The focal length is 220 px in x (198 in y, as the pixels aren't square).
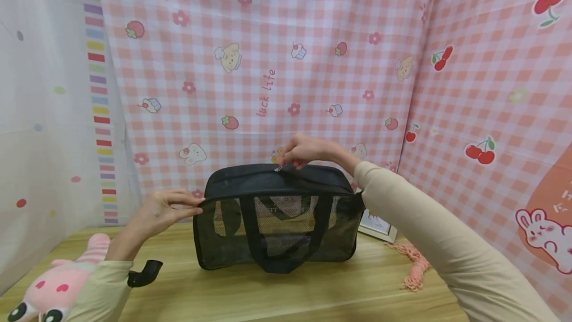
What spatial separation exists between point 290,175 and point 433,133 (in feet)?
1.530

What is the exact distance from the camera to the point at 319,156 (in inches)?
15.41

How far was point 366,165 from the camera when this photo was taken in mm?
336

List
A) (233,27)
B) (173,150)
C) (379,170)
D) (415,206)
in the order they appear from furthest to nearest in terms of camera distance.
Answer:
(173,150)
(233,27)
(379,170)
(415,206)

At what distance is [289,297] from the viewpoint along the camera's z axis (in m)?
0.471

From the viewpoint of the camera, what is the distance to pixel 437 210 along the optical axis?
267 millimetres

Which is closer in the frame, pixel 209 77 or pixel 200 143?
pixel 209 77

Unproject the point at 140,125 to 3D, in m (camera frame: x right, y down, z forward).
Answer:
(-0.387, -0.103, 0.587)

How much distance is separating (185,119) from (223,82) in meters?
0.152

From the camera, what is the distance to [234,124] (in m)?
0.629

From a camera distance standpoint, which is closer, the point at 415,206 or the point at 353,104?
the point at 415,206

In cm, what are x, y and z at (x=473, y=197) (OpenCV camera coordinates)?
(44.3, 9.7, 53.4)

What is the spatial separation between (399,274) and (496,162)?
0.361 metres

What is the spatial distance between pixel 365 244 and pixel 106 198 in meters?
0.773

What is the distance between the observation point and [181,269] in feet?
1.731

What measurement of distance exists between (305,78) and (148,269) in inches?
23.19

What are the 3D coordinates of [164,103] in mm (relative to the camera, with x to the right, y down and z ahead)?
(-321, -167, 579)

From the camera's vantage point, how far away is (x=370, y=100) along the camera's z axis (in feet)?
2.230

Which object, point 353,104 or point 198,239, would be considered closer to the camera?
point 198,239

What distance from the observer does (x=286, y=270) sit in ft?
1.627

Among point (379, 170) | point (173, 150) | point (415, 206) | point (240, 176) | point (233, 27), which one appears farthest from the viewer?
point (173, 150)

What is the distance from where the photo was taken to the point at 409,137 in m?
0.748

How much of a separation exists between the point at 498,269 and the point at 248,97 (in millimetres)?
597
